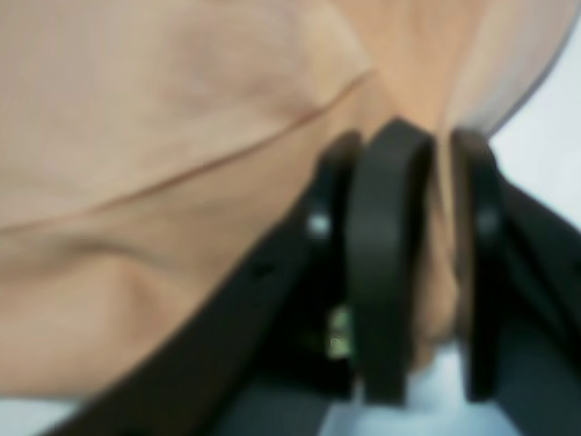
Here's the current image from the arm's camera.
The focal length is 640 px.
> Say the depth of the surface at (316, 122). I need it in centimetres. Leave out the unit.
12.4
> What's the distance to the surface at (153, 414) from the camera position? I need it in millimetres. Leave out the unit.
67
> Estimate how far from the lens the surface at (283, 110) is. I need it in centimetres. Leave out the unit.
12.5
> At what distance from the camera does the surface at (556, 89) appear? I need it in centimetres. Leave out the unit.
13.0
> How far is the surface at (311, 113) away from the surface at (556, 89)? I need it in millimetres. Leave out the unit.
54
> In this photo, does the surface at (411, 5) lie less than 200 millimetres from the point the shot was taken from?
yes
